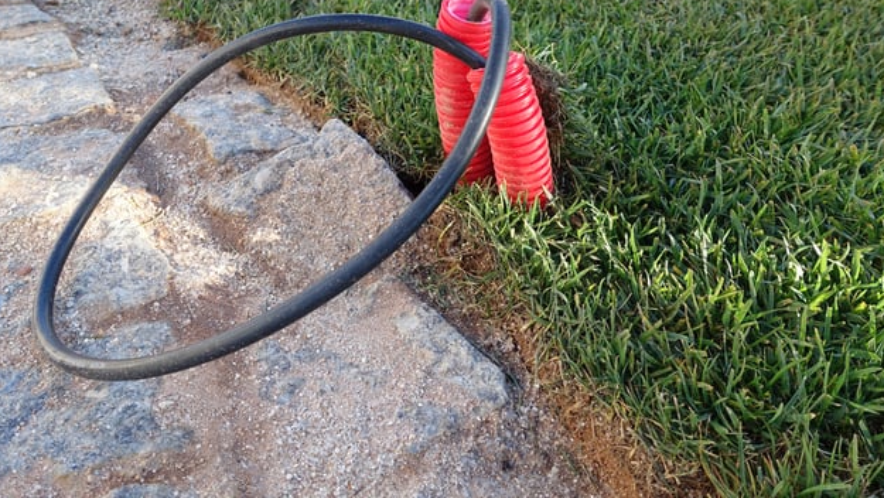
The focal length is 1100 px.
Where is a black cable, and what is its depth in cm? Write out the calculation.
Position in the image: (327, 280)
Edge pixels: (51, 357), (509, 26)
Span in the image = √((509 - 51)² + (357 - 26)²) = 565 px
Real span ≈ 40.0 cm
Depth = focal length · real span / span in the image = 1100 · 40.0 / 565 = 77.9 cm
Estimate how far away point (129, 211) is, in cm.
106.0
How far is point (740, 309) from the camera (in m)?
0.837
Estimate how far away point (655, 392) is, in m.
0.812
